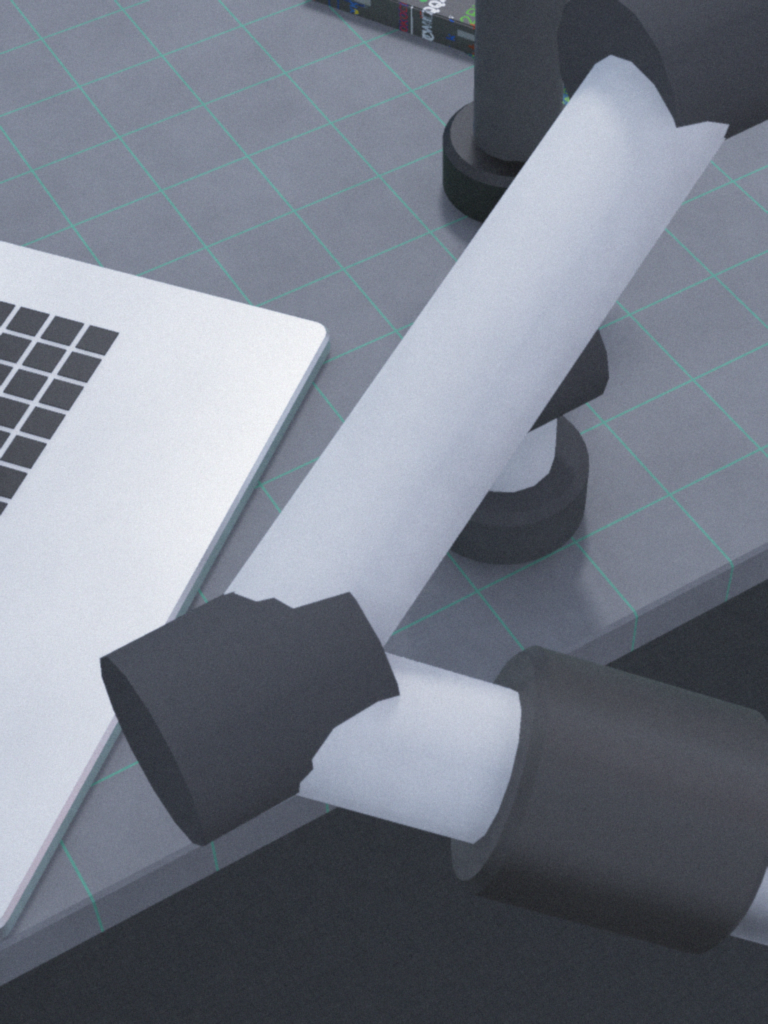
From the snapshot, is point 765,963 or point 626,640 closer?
point 626,640

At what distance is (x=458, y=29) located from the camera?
1.035 m

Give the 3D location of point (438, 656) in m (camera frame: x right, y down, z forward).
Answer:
(0.023, 0.062, 0.784)

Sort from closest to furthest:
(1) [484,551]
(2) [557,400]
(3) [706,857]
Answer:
(3) [706,857] < (2) [557,400] < (1) [484,551]

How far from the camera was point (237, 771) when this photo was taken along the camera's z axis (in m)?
0.470

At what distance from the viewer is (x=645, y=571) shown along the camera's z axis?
81.0 centimetres

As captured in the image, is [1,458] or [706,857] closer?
[706,857]

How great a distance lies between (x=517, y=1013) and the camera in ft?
5.217

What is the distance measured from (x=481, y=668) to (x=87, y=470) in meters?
0.205

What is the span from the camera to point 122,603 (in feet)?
2.594

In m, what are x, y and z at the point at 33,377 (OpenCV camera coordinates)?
(-0.167, -0.064, 0.875)

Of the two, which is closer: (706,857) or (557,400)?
(706,857)

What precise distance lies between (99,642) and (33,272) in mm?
234

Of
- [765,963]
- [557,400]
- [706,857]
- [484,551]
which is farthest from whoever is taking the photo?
[765,963]

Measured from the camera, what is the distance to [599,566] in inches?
31.97

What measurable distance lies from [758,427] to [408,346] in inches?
15.29

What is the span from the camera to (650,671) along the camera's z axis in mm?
1810

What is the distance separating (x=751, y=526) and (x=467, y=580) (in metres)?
0.131

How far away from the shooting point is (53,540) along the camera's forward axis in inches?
32.02

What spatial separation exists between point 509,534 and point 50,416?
0.745 ft

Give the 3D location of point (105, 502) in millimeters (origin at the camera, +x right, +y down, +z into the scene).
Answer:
(-125, -4, 826)

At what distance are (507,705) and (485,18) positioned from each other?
0.475 m

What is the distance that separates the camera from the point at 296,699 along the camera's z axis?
1.557 feet
